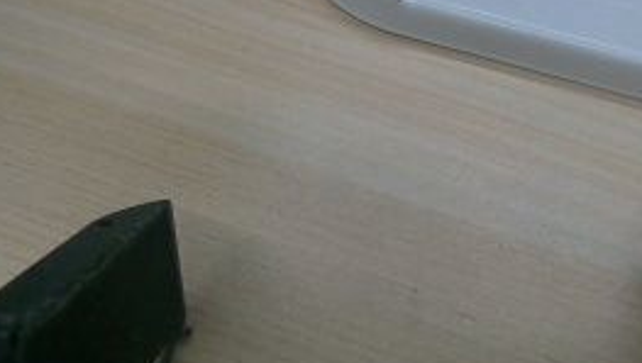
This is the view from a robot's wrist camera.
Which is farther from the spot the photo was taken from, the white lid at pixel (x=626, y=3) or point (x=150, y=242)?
the white lid at pixel (x=626, y=3)

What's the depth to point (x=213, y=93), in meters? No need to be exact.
0.12 m

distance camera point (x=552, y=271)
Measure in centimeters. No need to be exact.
10 cm

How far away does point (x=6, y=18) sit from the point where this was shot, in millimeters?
142 mm

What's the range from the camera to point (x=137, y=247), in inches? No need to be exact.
3 in

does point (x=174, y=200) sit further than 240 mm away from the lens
no

